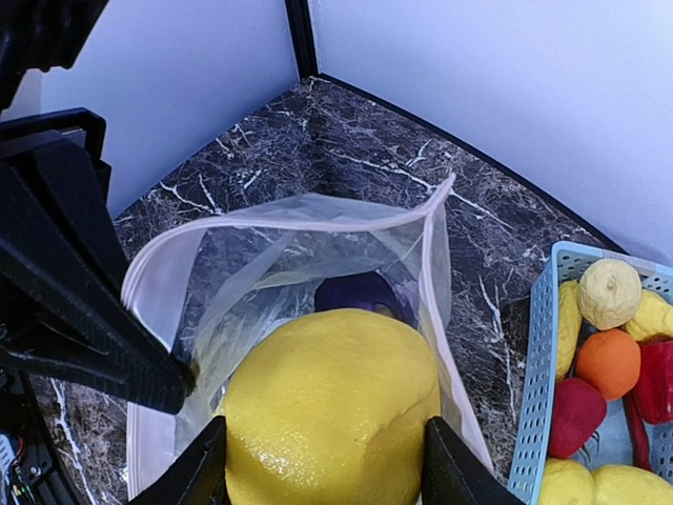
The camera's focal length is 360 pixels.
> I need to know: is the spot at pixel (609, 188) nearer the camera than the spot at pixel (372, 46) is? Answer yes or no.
yes
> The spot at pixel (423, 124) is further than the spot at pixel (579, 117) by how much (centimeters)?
18.8cm
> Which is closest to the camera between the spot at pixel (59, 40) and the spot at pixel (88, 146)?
the spot at pixel (59, 40)
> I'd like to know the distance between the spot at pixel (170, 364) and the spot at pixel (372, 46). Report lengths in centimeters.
58.8cm
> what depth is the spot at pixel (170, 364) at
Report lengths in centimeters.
7.9cm
